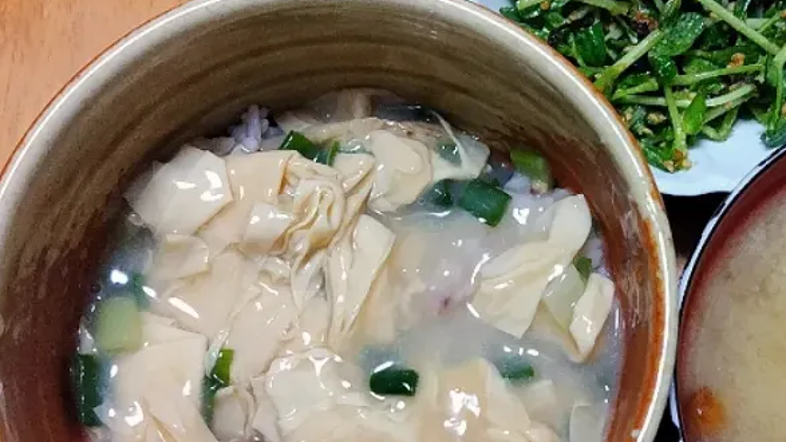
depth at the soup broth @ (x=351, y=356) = 11.6 inches
